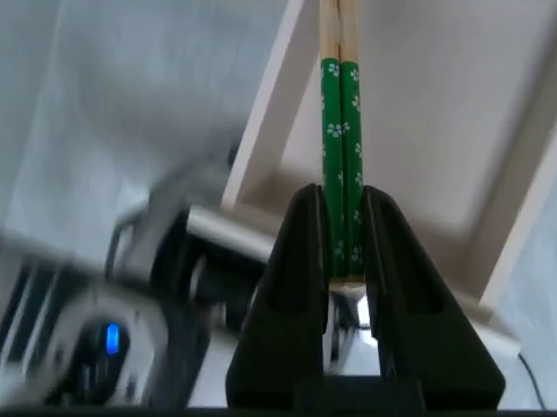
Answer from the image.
Question: Estimate the camera's range to point column 98, row 178.
(A) 36.9 centimetres
(B) 115.1 centimetres
(C) 78.8 centimetres
(D) 53.9 centimetres
Answer: B

Question: Measure how far point column 375, row 35 and point column 98, row 178 are from each other.
(A) 90.3 centimetres
(B) 141.9 centimetres
(C) 57.5 centimetres
Answer: A

Question: What's the depth of point column 486, row 296 in this frame?
(A) 41.8 centimetres
(B) 29.4 centimetres
Answer: A

Question: Depth estimate for point column 407, row 60, please.
(A) 28.2 centimetres
(B) 109.5 centimetres
(C) 215.8 centimetres
(D) 55.5 centimetres
Answer: D

Question: Report the depth value at point column 375, row 35.
(A) 56.3 centimetres
(B) 38.7 centimetres
Answer: A

Question: What's the camera's distance to point column 459, row 246?
(A) 55.6 centimetres
(B) 118.3 centimetres
Answer: A

Question: From the camera, how far is point column 513, row 91?
(A) 14.9 centimetres
(B) 51.8 centimetres
(C) 27.8 centimetres
(D) 96.6 centimetres
Answer: B

Question: distance point column 304, row 107 and point column 407, row 60
(A) 36.7 centimetres
(B) 78.5 centimetres
(C) 17.2 centimetres
(D) 167.8 centimetres
Answer: C

